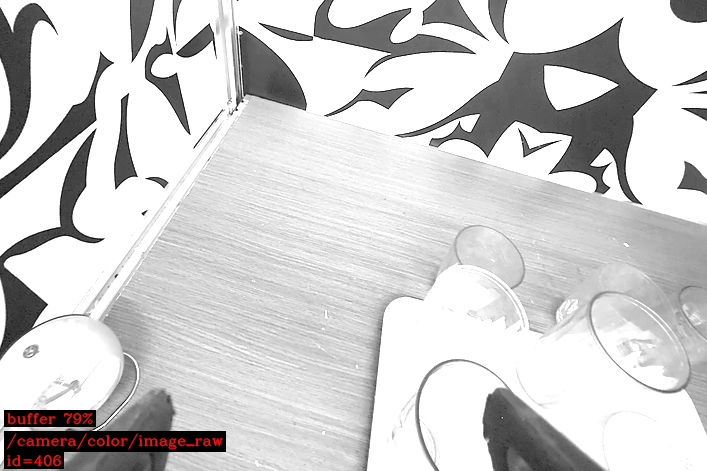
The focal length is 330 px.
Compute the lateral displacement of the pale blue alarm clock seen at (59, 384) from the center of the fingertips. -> left 21.2 centimetres
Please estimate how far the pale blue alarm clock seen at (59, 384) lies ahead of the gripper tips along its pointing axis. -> around 11.7 centimetres
